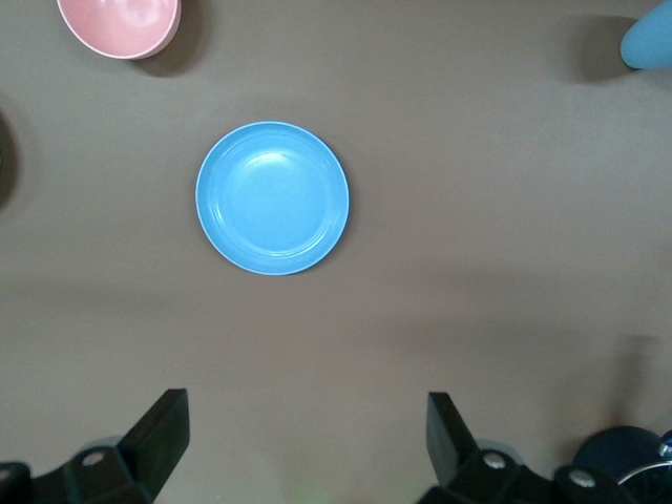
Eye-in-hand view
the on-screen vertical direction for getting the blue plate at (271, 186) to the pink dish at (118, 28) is up
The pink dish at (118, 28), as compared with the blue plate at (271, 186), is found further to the left in the image.
